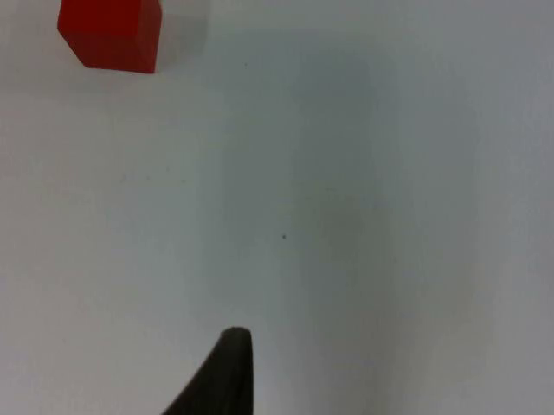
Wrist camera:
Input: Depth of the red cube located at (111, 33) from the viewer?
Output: approx. 31.7 cm
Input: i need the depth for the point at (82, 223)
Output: approx. 34.6 cm
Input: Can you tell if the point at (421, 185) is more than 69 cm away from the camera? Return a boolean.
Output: false
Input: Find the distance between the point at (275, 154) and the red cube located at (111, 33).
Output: approx. 12.5 cm
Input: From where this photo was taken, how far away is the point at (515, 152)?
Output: approx. 35.9 cm
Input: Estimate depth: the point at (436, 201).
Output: approx. 35.1 cm
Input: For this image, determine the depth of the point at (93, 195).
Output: approx. 35.0 cm
